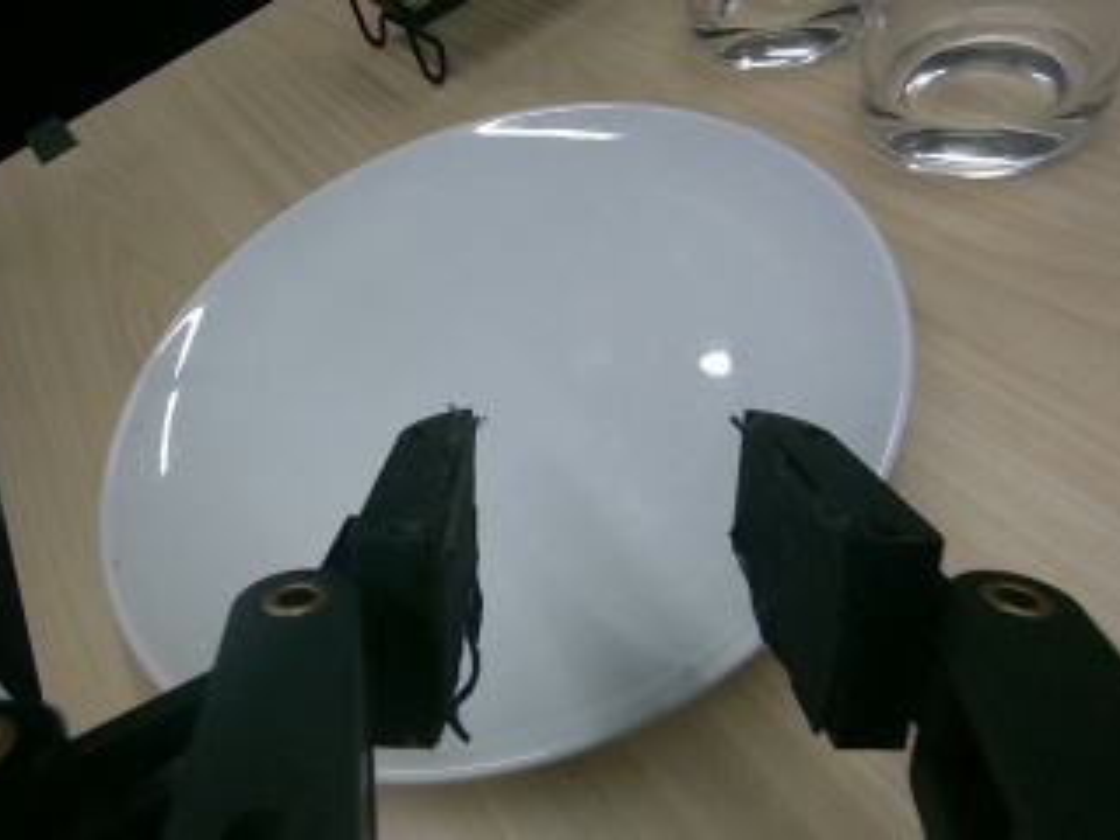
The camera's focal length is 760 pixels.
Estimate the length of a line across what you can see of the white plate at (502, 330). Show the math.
True span ≈ 19.1 cm
Edge pixels: (123, 634), (887, 252)
Span in the image = √((887 − 123)² + (634 − 252)²) = 854 px
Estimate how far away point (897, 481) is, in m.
0.165
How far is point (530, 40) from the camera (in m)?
0.326
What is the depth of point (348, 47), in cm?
37.0
